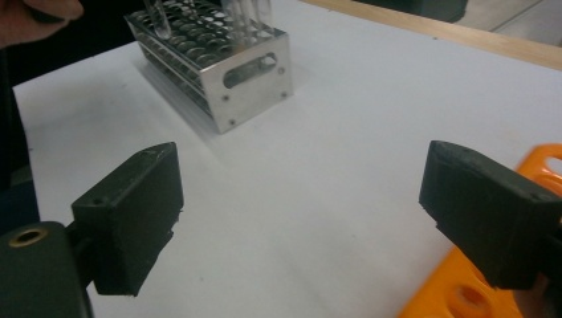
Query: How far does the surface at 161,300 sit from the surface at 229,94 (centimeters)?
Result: 18.7 cm
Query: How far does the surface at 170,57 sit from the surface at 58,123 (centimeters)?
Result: 17.2 cm
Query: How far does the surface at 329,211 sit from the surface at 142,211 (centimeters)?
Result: 17.0 cm
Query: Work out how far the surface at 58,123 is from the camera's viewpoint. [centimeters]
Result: 35.8 cm
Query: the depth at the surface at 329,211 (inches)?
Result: 8.8 in
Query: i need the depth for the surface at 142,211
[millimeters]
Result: 73 mm
